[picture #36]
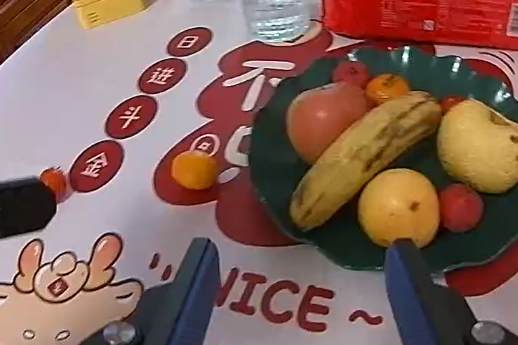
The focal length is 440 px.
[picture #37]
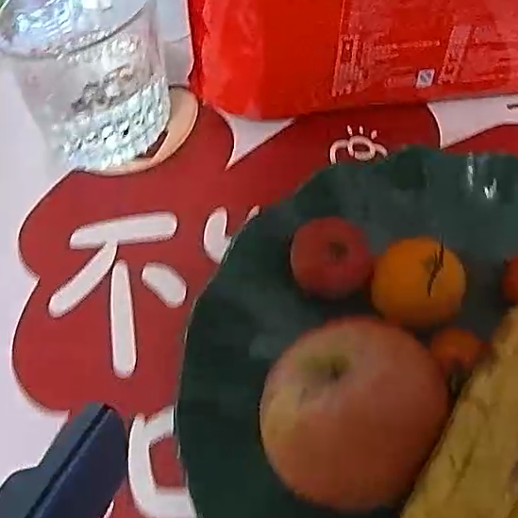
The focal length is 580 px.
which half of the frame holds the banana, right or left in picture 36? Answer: right
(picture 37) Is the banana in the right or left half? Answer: right
